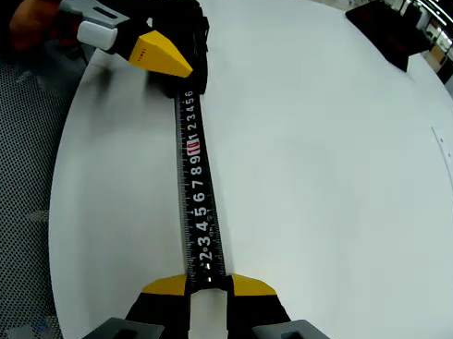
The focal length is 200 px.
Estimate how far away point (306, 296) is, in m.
0.117
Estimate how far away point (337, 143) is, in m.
0.155
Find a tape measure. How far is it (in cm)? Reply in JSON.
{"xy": [205, 266], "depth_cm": 10.8}
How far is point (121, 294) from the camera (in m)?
0.123
